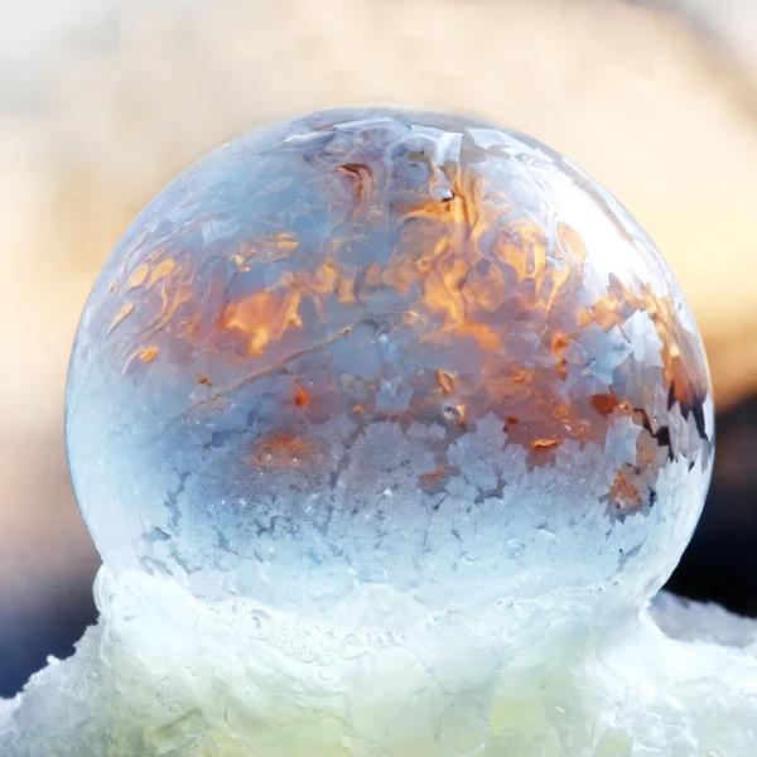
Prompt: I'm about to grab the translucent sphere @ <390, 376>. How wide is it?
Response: 0.059 m

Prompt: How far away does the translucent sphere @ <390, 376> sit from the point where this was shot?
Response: 0.141 m

